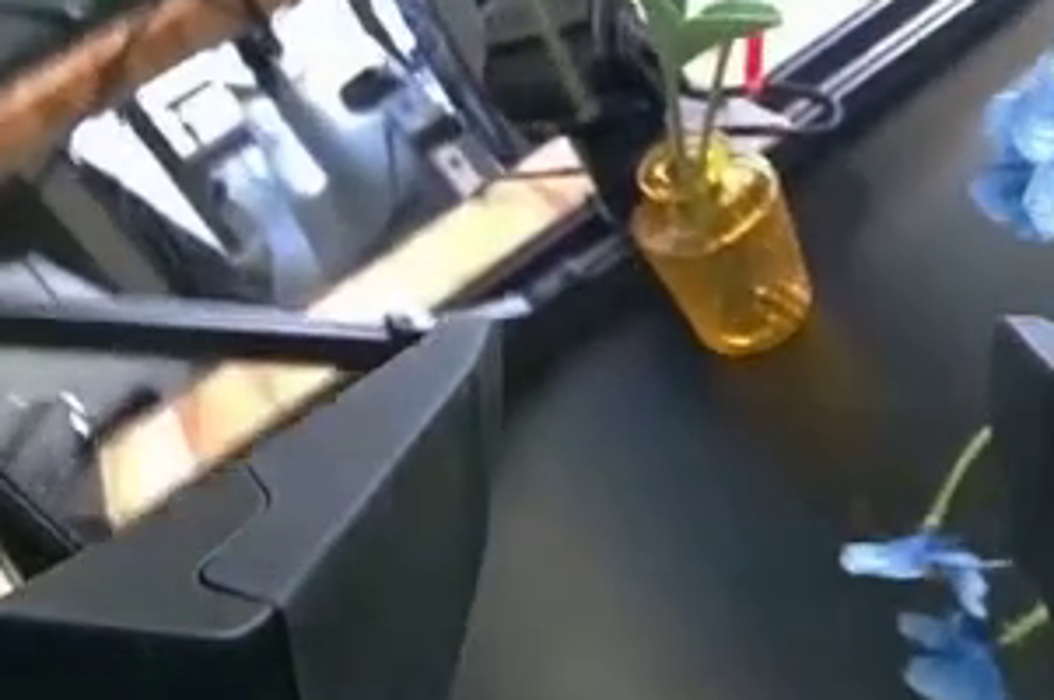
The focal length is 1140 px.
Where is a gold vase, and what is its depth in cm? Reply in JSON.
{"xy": [716, 232], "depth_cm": 53.4}
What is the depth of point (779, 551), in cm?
47.1
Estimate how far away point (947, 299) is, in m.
0.545
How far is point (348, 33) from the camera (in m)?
2.816
